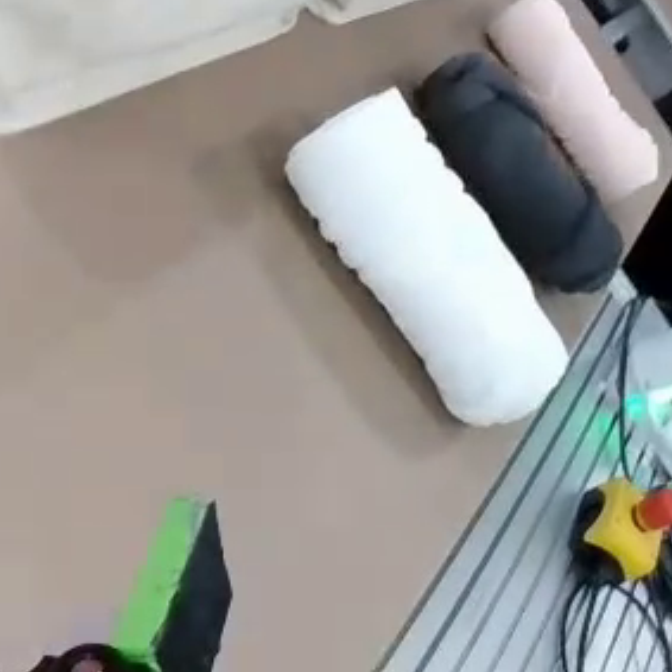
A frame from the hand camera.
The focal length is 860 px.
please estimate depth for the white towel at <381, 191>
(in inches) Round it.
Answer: approximately 19 in
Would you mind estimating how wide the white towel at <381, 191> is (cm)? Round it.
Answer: approximately 8 cm
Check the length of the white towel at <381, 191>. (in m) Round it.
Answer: approximately 0.21 m
